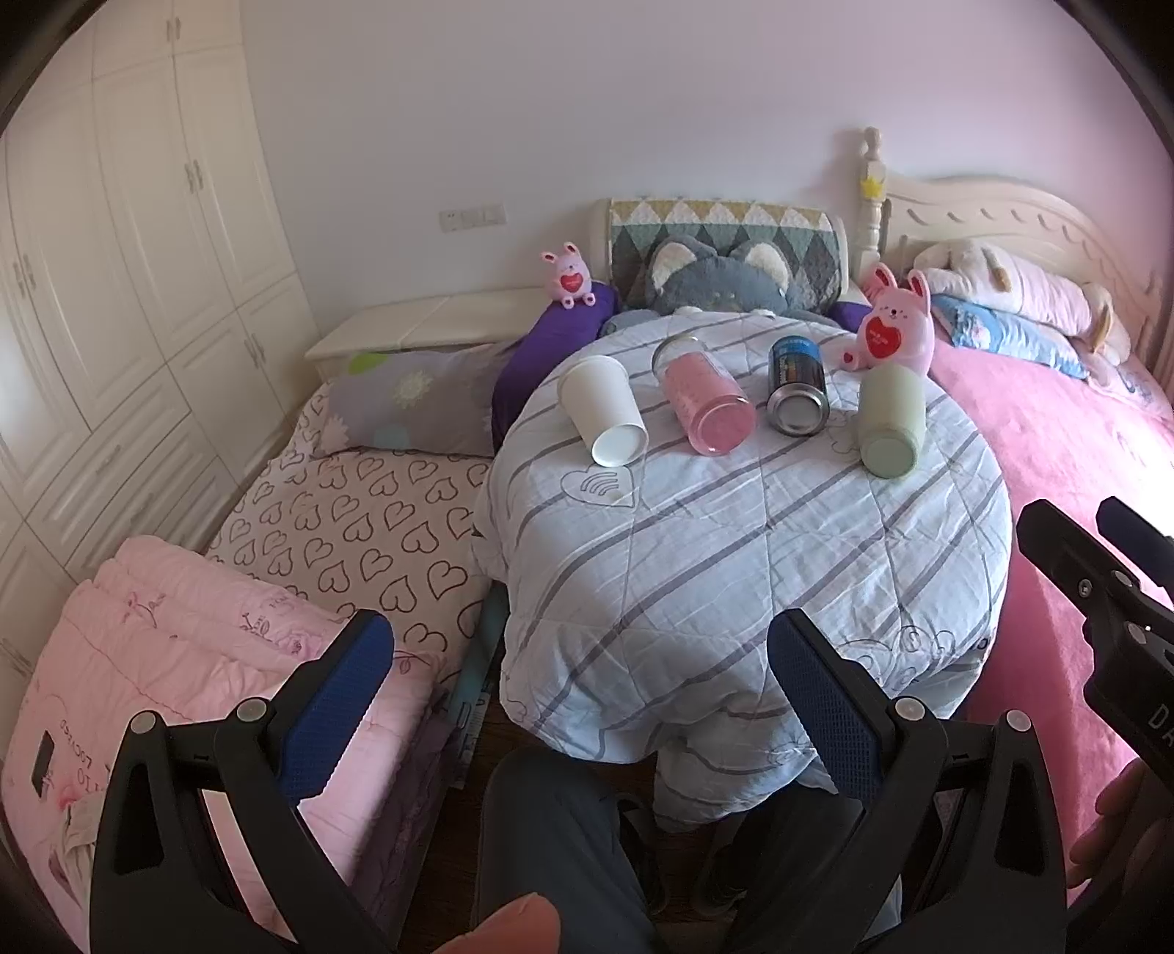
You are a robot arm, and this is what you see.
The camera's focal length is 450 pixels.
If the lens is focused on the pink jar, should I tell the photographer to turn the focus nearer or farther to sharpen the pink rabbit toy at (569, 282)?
Farther.

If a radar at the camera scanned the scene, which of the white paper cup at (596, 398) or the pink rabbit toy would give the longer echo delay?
The pink rabbit toy.

